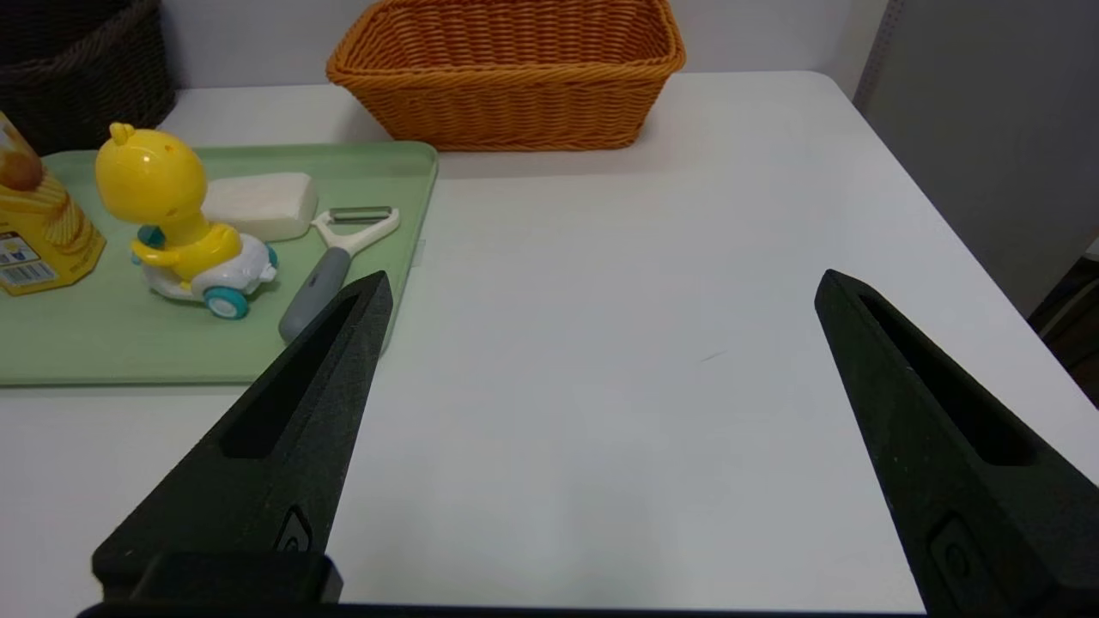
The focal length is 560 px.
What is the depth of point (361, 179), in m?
0.481
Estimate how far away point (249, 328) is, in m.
0.362
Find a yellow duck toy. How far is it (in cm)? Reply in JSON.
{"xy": [150, 177], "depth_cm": 30.3}
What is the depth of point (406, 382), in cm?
33.1
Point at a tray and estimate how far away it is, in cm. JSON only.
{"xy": [93, 333], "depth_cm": 36.4}
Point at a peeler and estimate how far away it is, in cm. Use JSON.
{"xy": [322, 284], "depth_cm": 36.1}
